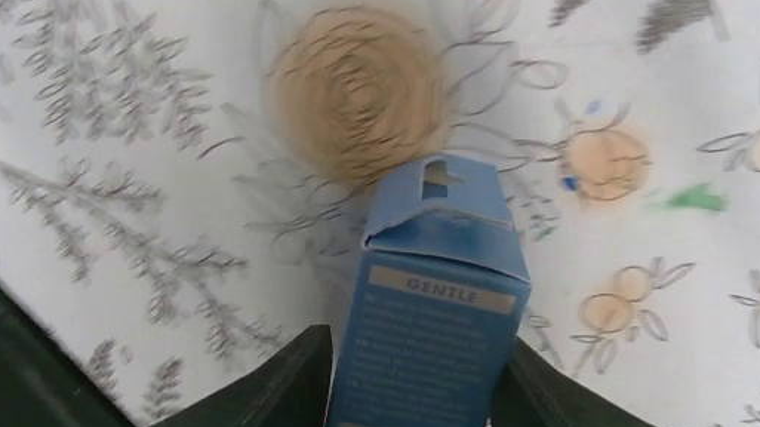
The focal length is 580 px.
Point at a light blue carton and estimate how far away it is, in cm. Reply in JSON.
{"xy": [443, 282], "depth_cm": 10.5}
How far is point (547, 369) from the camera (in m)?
0.11
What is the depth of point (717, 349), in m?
0.15
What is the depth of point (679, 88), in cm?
12.3
